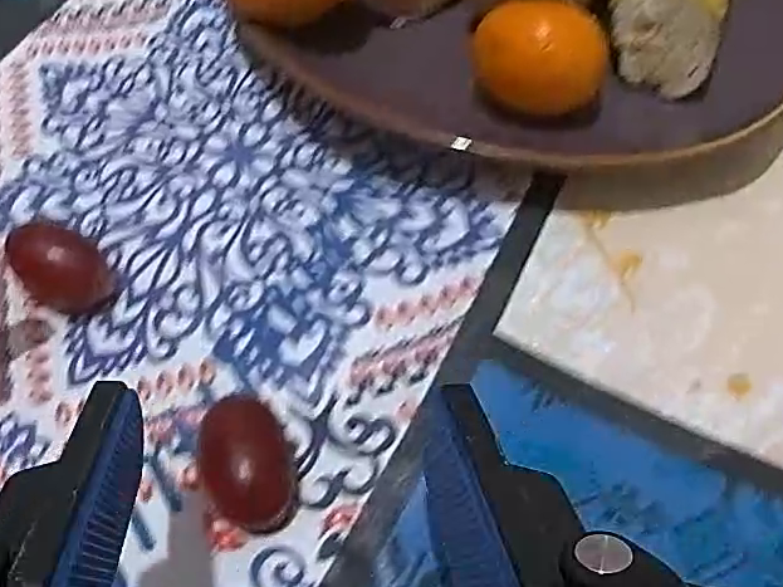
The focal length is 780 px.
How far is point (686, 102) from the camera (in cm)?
18.9
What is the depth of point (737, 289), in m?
0.17
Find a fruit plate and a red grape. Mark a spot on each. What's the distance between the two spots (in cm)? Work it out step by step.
Fruit plate: at (407, 79), depth ≈ 20.6 cm
Red grape: at (239, 454), depth ≈ 14.7 cm
Gap in the image plane ≈ 9.3 cm
Depth gap = 20.6 − 14.7 = 5.9 cm
Straight-line distance = √(gap in the image plane² + depth gap²) = √(9.3² + 5.9²) = 11.0 cm
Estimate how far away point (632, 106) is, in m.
0.19
